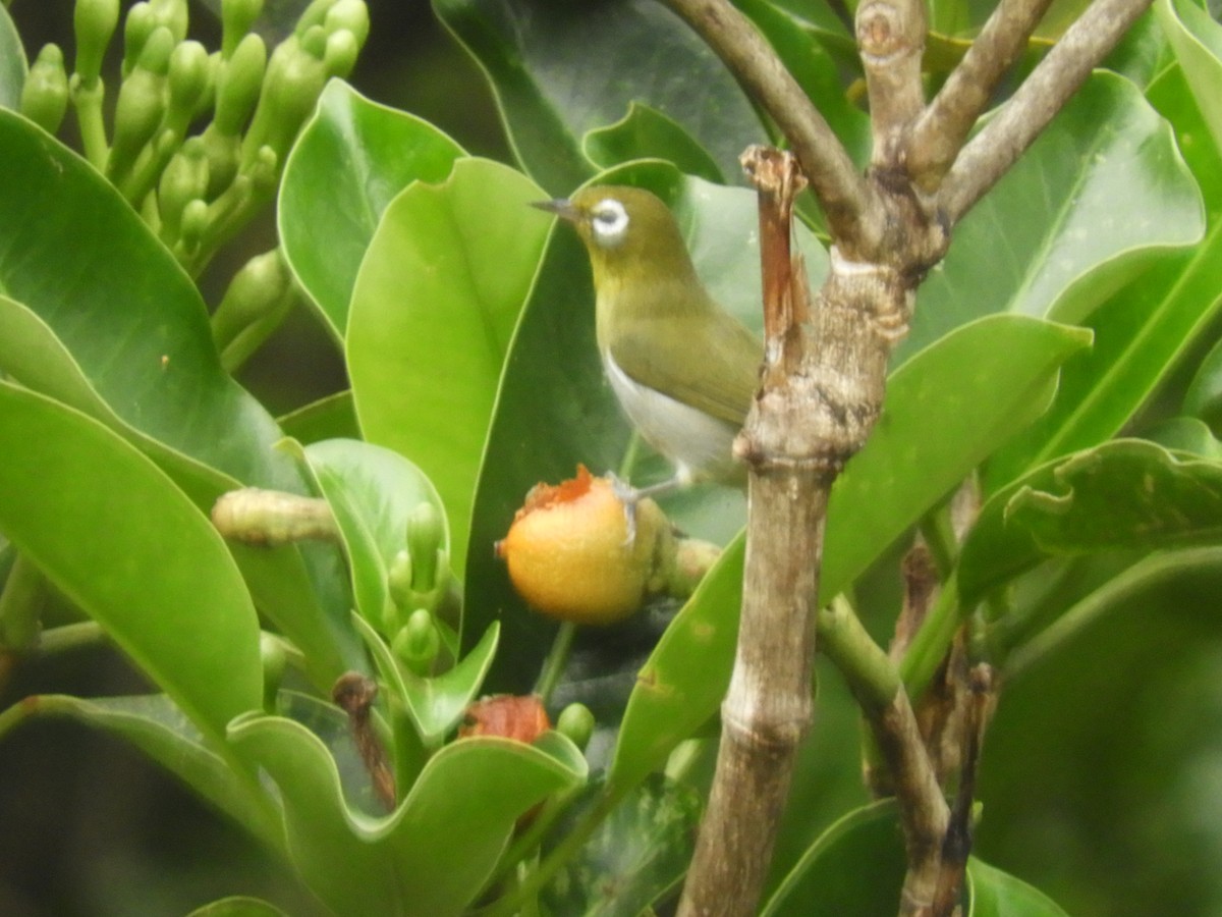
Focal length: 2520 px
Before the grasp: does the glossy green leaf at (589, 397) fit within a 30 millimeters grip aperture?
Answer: no
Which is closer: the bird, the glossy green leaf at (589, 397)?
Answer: the glossy green leaf
